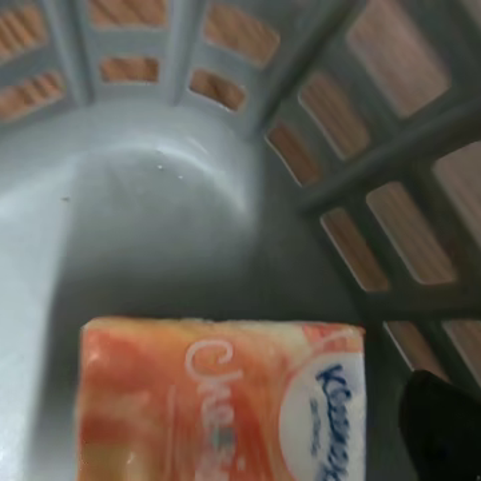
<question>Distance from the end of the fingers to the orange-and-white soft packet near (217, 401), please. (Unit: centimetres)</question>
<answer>0.7 centimetres</answer>
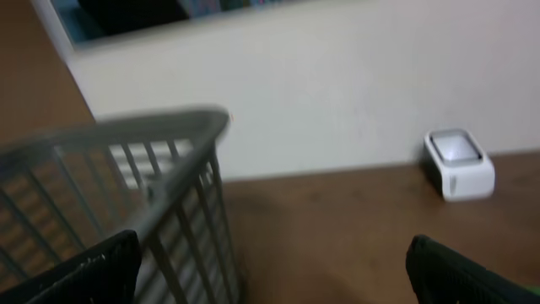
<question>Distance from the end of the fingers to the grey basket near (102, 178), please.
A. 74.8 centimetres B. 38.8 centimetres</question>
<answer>B. 38.8 centimetres</answer>
